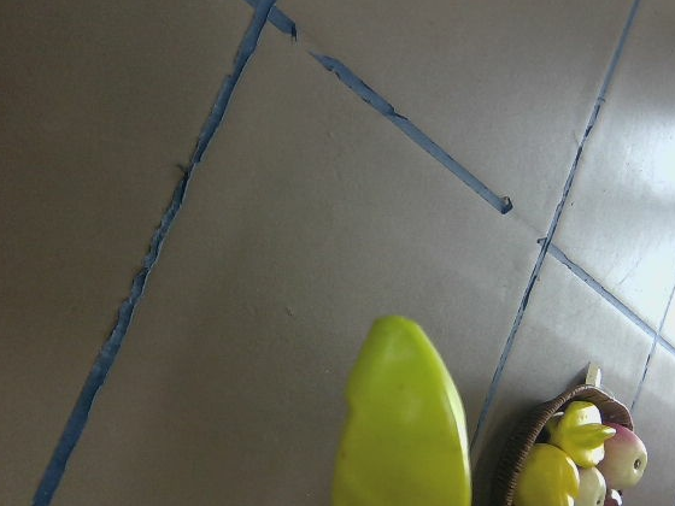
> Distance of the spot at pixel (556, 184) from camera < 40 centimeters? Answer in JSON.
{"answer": false}
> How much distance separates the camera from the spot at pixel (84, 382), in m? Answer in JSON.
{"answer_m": 0.312}
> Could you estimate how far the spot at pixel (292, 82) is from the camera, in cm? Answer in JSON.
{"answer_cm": 36.2}
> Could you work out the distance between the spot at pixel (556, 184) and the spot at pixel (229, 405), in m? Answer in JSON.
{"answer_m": 0.409}
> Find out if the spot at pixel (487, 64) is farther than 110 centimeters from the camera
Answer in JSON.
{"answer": false}
